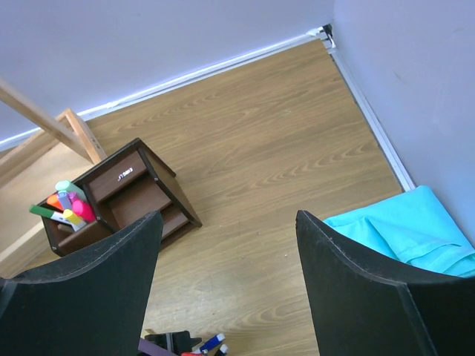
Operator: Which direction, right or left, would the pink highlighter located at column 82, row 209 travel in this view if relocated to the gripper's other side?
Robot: right
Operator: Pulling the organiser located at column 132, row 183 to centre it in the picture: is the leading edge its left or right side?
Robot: right
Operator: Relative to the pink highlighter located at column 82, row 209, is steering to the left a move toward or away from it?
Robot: toward
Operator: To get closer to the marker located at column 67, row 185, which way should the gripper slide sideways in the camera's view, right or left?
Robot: left
